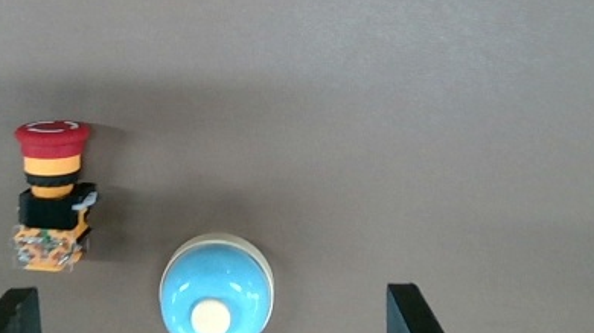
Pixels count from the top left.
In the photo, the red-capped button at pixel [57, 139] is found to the left of the gripper.
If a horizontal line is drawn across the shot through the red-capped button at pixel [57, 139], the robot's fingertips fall below it.
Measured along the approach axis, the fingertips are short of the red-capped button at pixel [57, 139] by 5.7 in.
